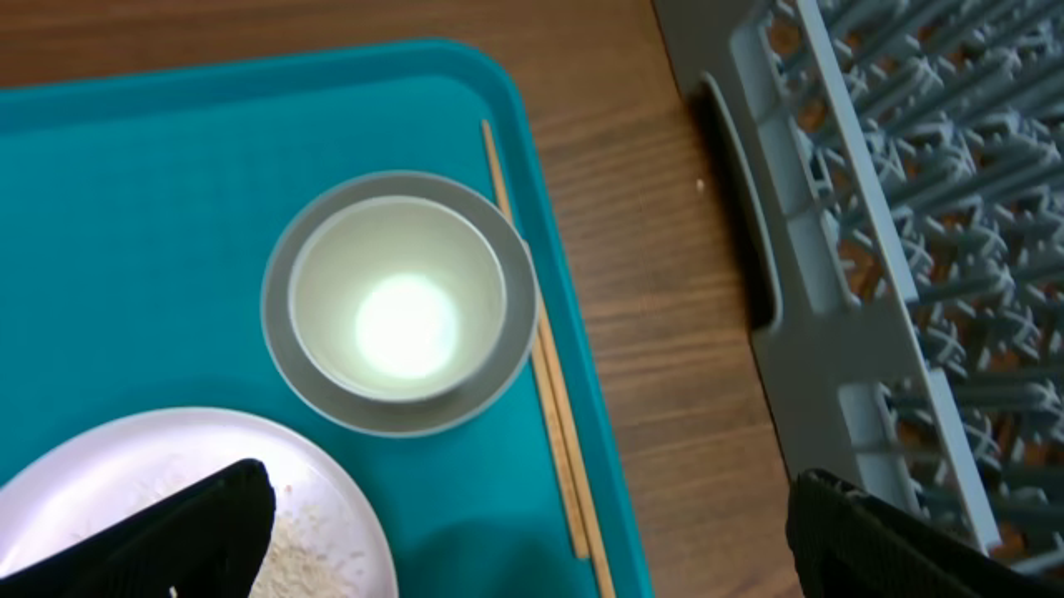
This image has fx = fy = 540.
The real-world width of the bowl is close to 11.8 centimeters.
Going straight from the small white cup at pixel (396, 316) to the white plate at pixel (325, 489) covers 8.9 centimeters.
